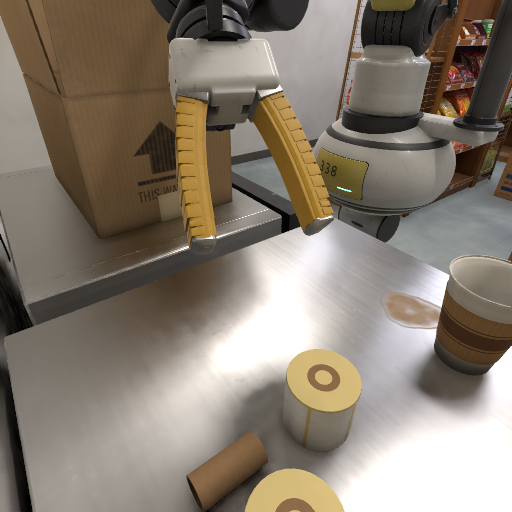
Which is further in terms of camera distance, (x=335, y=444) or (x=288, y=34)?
(x=288, y=34)

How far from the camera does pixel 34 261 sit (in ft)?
1.794

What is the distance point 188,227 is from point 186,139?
0.068 meters

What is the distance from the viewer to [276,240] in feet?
2.058

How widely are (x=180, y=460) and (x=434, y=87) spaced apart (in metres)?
2.476

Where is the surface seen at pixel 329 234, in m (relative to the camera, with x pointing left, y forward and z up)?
(-0.138, 0.648, 0.040)

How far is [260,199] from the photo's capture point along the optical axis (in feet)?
2.527

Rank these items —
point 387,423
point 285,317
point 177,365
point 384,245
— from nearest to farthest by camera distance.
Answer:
point 387,423 < point 177,365 < point 285,317 < point 384,245

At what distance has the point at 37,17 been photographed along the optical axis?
27.98 inches

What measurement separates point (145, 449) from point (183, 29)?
0.367 metres

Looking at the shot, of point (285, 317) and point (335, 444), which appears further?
point (285, 317)

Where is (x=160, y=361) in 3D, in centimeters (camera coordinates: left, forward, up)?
(11.0, 39.7, -12.1)

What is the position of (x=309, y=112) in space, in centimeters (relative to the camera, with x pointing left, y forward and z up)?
(-61.0, 393.7, 163.5)

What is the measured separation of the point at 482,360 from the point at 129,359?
15.22 inches

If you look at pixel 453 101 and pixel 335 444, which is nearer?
pixel 335 444

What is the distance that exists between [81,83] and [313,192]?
40.3 cm

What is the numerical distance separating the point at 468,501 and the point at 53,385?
40.4 cm

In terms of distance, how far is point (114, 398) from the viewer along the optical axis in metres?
0.357

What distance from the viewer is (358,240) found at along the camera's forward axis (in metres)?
0.630

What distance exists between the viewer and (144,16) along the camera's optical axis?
0.483 metres

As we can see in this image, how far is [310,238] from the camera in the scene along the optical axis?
2.082 ft

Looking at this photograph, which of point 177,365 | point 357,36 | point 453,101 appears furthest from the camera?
point 357,36

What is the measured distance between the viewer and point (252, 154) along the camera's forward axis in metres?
3.709
